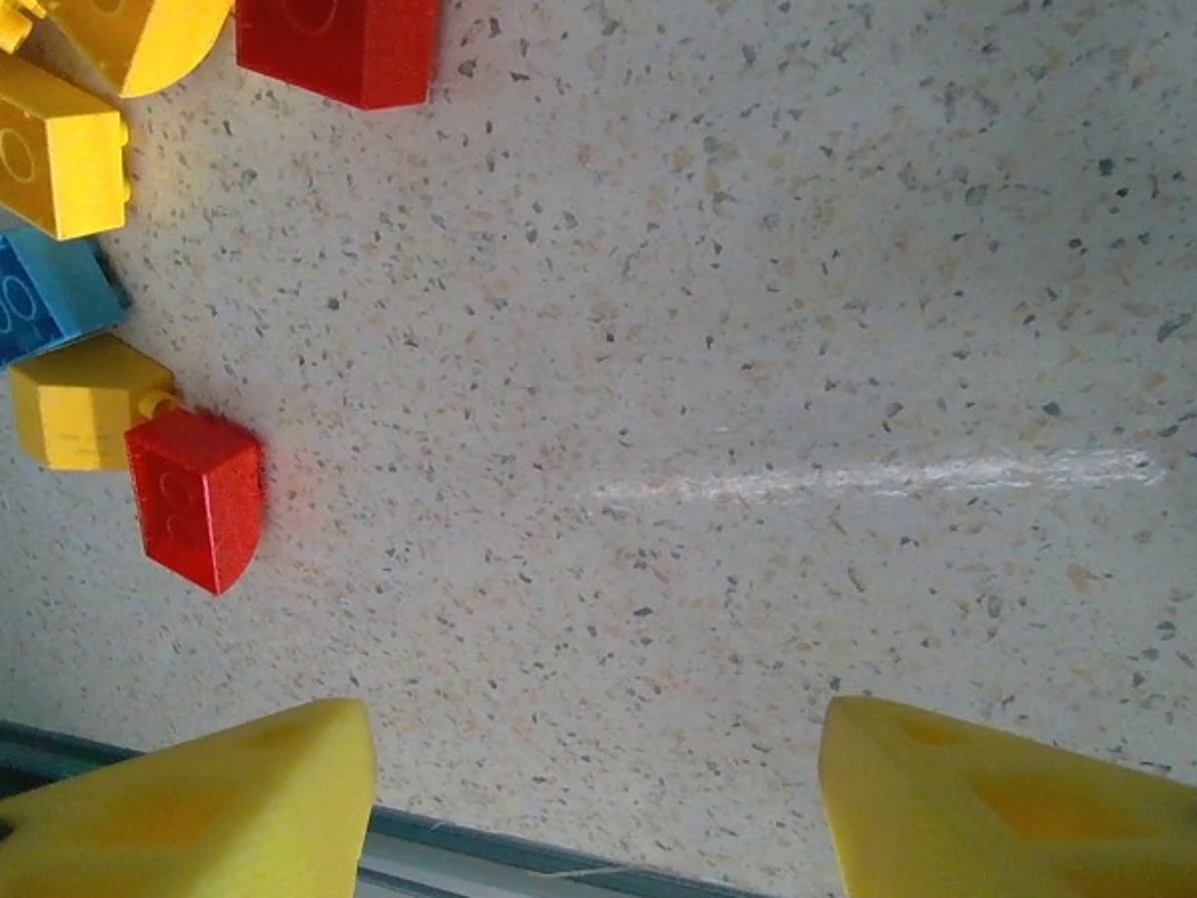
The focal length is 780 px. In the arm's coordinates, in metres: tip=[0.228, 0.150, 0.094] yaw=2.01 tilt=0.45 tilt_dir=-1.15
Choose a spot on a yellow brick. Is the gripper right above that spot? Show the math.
Yellow brick: at (76, 396)
Spot straight below the gripper: (771, 448)
Gap right in the picture ≈ -0.193 m
Gap up in the picture ≈ -0.011 m (as if seen from straight overhead; perspective puts the point's pixel above the landing spot)
Picture right, in the arm's axes = (cos(yaw), sin(yaw)) = (cos(2.01), sin(2.01)) = (-0.425, 0.905)
Picture up, in the arm's axes = (-sin(yaw), cos(yaw)) = (-0.905, -0.425)
Move = gap right * picture right + gap up * picture up = -0.193 * (-0.425, 0.905) + (-0.011) * (-0.905, -0.425) = (0.092, -0.170) m
Target = tip + move = (0.228, 0.150) + (0.092, -0.170) = (0.320, -0.020) m
Length of the move = sqrt(0.092^2 + (-0.170)^2) = 0.193 m
Lined up (within 0.02 m)? 0.193 >= 0.02, so no
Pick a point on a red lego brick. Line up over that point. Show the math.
Red lego brick: at (344, 28)
Spot straight below the gripper: (771, 448)
Gap right in the picture ≈ -0.077 m
Gap up in the picture ≈ 0.078 m
Picture right, in the arm's axes = (cos(yaw), sin(yaw)) = (cos(2.01), sin(2.01)) = (-0.425, 0.905)
Picture up, in the arm's axes = (-sin(yaw), cos(yaw)) = (-0.905, -0.425)
Move = gap right * picture right + gap up * picture up = -0.077 * (-0.425, 0.905) + 0.078 * (-0.905, -0.425) = (-0.038, -0.103) m
Target = tip + move = (0.228, 0.150) + (-0.038, -0.103) = (0.190, 0.047) m
Length of the move = sqrt((-0.038)^2 + (-0.103)^2) = 0.110 m
Lined up already (within 0.02 m)? 0.110 >= 0.02, so no
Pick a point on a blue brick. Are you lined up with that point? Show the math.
Blue brick: at (28, 292)
Spot straight below the gripper: (771, 448)
Gap right in the picture ≈ -0.204 m
Gap up in the picture ≈ 0.017 m
Picture right, in the arm's axes = (cos(yaw), sin(yaw)) = (cos(2.01), sin(2.01)) = (-0.425, 0.905)
Picture up, in the arm's axes = (-sin(yaw), cos(yaw)) = (-0.905, -0.425)
Move = gap right * picture right + gap up * picture up = -0.204 * (-0.425, 0.905) + 0.017 * (-0.905, -0.425) = (0.071, -0.192) m
Target = tip + move = (0.228, 0.150) + (0.071, -0.192) = (0.299, -0.042) m
Length of the move = sqrt(0.071^2 + (-0.192)^2) = 0.205 m
Lined up (within 0.02 m)? 0.205 >= 0.02, so no
